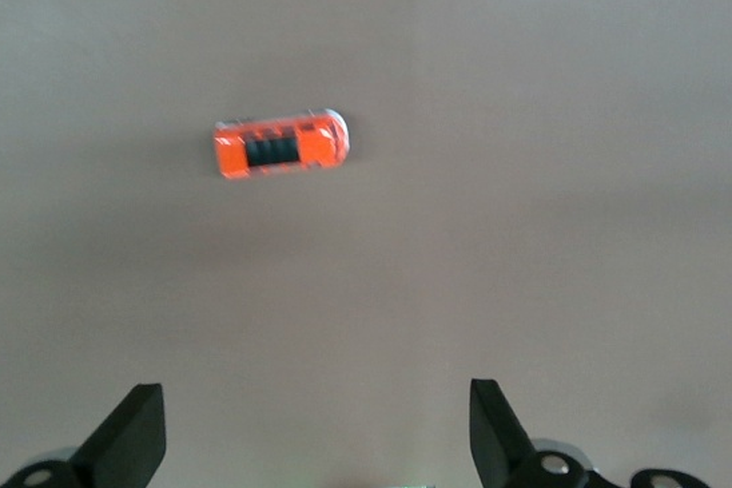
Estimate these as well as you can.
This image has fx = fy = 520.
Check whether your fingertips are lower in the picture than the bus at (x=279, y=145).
Yes.
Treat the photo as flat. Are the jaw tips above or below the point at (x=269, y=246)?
Below.
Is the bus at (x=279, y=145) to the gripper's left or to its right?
Left.
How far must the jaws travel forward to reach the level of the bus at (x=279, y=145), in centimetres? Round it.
32 cm.
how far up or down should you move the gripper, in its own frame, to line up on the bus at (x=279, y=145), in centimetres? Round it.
Up 8 cm.
